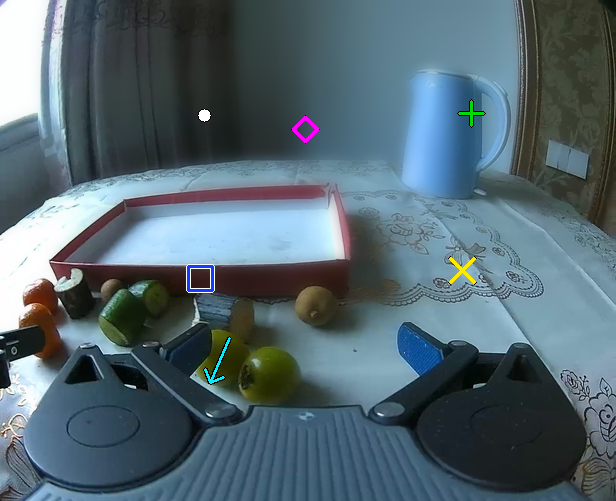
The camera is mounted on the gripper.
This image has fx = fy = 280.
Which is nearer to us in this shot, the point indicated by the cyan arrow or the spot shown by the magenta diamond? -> point indicated by the cyan arrow
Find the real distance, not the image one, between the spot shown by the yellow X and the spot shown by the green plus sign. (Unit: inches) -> 12.1
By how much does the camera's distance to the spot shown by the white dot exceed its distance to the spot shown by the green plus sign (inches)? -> 28.9
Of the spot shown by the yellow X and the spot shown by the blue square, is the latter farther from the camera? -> No.
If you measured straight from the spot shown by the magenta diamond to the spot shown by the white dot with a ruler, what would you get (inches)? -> 18.1
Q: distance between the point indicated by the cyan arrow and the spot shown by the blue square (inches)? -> 3.5
